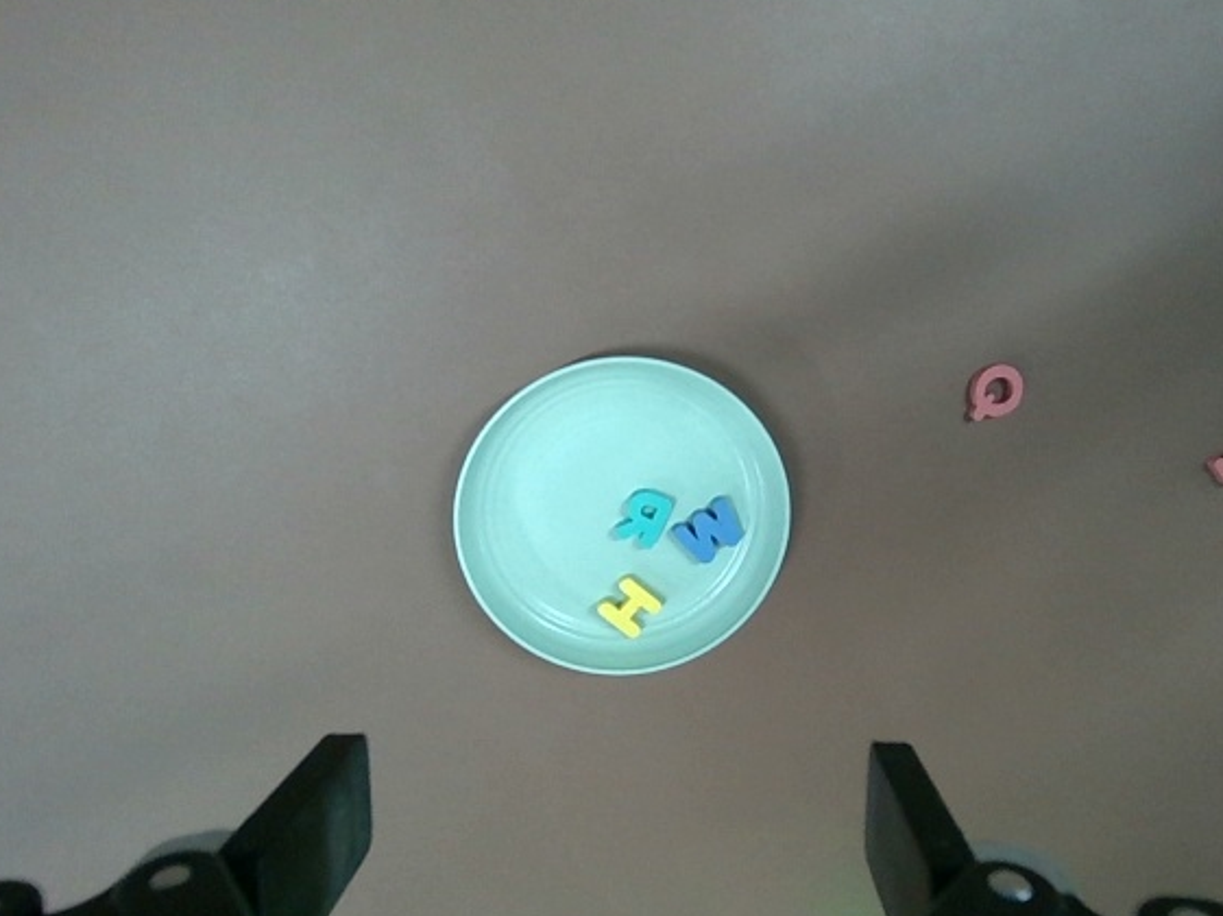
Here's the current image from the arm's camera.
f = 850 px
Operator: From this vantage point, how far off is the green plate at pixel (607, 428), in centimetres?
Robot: Around 50.7 centimetres.
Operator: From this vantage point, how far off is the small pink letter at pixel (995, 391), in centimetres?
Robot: Around 53.4 centimetres.
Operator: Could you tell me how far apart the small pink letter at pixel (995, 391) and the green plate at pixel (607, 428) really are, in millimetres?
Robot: Around 246 millimetres.
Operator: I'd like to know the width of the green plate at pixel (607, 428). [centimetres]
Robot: Around 19.8 centimetres.
